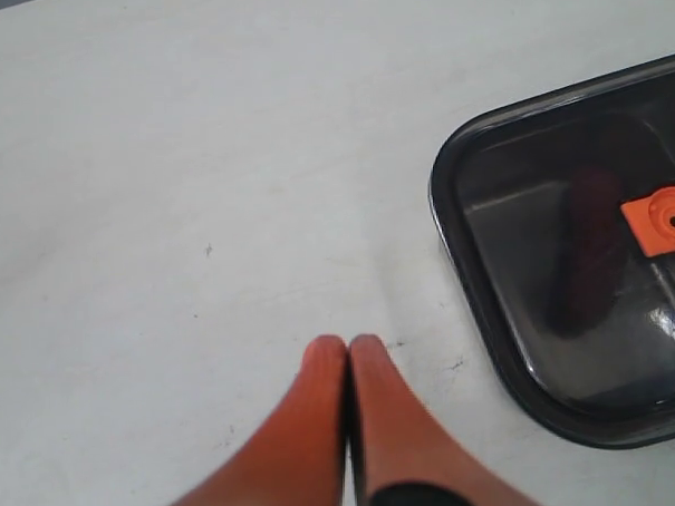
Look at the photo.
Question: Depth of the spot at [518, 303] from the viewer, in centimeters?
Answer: 29.7 cm

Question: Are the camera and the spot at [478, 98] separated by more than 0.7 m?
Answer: no

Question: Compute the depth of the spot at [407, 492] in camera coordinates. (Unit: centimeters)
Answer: 6.5 cm

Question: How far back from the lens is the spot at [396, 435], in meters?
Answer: 0.079 m

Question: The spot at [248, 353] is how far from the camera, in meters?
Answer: 0.294 m

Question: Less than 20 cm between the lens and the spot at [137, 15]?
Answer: no

